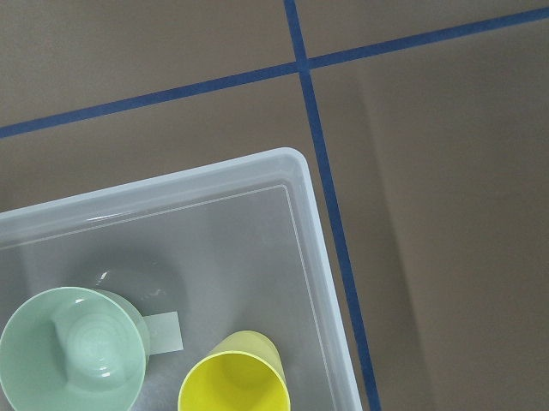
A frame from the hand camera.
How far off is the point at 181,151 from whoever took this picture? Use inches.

14.1 in.

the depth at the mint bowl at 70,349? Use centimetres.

35.8 cm.

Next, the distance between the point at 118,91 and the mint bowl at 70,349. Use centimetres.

23.8 cm.

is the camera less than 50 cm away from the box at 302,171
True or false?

True.

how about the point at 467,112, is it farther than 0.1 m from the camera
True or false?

True.

